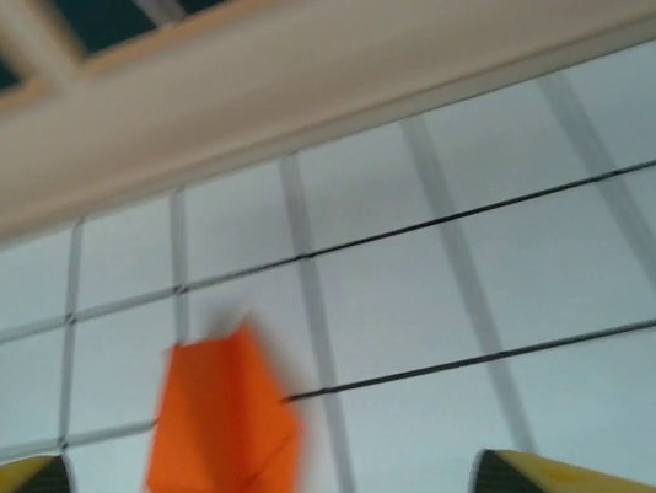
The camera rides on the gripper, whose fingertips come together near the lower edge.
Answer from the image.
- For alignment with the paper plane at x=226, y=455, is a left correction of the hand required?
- Yes
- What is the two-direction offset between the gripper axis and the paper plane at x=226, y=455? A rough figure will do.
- 0.02 m left, 0.15 m down
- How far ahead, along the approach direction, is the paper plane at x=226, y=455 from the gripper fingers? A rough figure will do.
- 0.16 m
